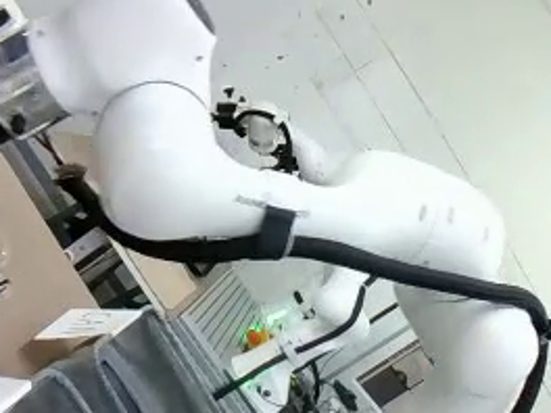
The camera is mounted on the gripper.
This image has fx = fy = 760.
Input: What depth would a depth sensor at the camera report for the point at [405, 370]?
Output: The depth is 9.9 ft.
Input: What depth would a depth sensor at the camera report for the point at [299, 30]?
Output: The depth is 11.7 ft.
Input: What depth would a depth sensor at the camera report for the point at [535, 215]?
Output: The depth is 11.5 ft.
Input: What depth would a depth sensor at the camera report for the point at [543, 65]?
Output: The depth is 11.4 ft.
